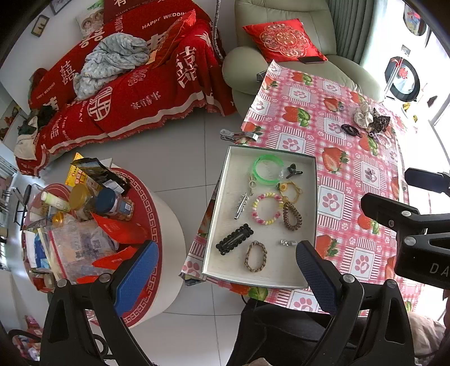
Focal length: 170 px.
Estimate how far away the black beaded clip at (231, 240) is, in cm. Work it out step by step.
True size ≈ 7.9 cm
Opposite edges: (218, 250), (250, 228)
Size in the image = √((250 - 218)² + (250 - 228)²) = 39 px
Distance = focal length × true size / size in the image = 170 × 7.9 / 39 = 34.4 cm
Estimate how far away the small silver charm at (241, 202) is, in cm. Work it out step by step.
True size ≈ 6.2 cm
Opposite edges: (235, 219), (246, 193)
Size in the image = √((246 - 235)² + (219 - 193)²) = 28 px
Distance = focal length × true size / size in the image = 170 × 6.2 / 28 = 37.6 cm
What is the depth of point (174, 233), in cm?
72.8
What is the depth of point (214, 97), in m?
0.976
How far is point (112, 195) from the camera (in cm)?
50.7
